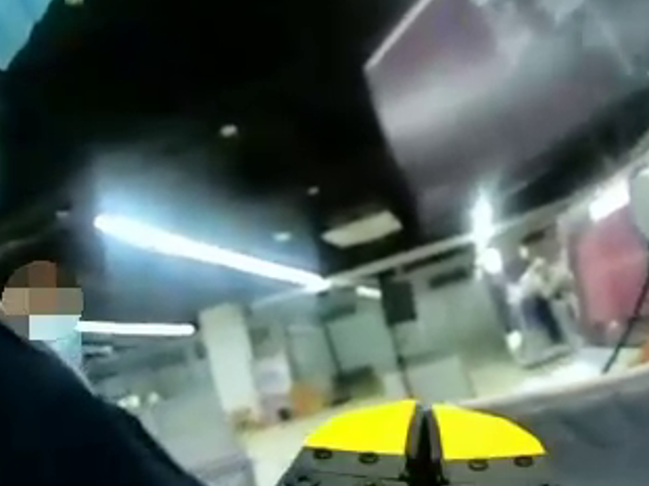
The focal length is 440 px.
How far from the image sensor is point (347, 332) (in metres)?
5.223

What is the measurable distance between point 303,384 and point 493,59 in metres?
5.037

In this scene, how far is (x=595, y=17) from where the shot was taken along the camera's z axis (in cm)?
38.6

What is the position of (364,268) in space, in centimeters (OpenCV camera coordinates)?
(47.6, 30.5, 534.3)

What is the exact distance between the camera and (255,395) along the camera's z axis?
5.202 metres

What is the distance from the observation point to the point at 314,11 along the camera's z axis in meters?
2.214

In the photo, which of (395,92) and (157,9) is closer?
(395,92)

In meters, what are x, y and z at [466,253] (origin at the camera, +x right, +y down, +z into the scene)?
(1.698, 0.140, 5.135)

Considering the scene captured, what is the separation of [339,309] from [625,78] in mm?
5073

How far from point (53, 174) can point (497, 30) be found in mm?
3192

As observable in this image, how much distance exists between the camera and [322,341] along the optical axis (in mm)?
5270

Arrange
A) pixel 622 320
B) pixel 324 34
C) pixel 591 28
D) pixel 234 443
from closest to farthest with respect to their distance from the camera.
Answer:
pixel 591 28 → pixel 622 320 → pixel 234 443 → pixel 324 34

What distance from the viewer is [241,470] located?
1855mm

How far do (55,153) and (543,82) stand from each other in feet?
10.111

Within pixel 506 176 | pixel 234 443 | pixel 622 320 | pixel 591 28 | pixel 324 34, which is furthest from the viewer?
pixel 324 34

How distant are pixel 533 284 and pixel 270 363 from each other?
3.177 metres

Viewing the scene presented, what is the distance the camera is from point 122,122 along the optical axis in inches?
102.67

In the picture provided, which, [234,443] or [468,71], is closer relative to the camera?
[468,71]

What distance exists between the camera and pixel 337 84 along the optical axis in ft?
9.132

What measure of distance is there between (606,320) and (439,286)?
4.730 metres

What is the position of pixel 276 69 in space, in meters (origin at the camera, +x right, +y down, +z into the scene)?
(-0.323, -1.046, 2.564)

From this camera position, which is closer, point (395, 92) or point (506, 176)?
point (506, 176)

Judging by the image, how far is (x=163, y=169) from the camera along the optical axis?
314.2 centimetres
